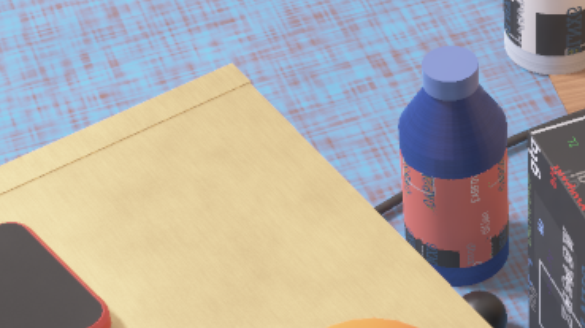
Query: Of pixel <48, 260> and the bottle seen at <455, 170>, which sits deeper in the scene?
Result: the bottle seen at <455, 170>
Query: Estimate the real-world distance between the bottle seen at <455, 170> and pixel <427, 113>.
Result: about 3.4 cm
Query: Let me know the depth of pixel <516, 167>.
Result: about 119.5 cm
Query: Say which is more distant from the camera: pixel <562, 241> or pixel <243, 94>.
Result: pixel <562, 241>
Query: what is distance of pixel <427, 113> to the camera
Result: about 106.2 cm
Query: the depth at pixel <549, 203>?
Result: about 96.2 cm
Query: Tell me how far it is between pixel <549, 203> and pixel <48, 260>.
Result: about 31.6 cm
